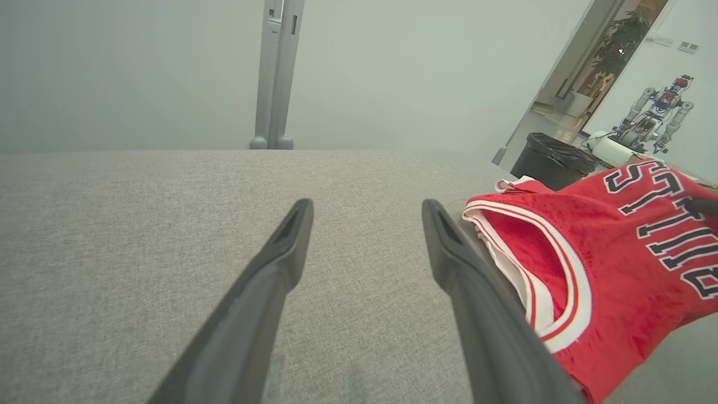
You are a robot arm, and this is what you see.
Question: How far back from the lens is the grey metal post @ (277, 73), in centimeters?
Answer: 57.5 cm

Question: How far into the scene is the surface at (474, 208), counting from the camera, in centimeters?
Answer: 30.6 cm

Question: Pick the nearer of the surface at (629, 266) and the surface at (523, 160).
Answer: The surface at (629, 266)

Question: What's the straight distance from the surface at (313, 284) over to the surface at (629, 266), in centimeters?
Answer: 27.8 cm

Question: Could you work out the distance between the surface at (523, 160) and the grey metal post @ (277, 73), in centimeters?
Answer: 107.5 cm

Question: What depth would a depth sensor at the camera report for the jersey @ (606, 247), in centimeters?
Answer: 25.0 cm

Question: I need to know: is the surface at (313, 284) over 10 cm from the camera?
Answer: Yes

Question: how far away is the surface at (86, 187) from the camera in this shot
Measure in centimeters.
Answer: 21.2 cm

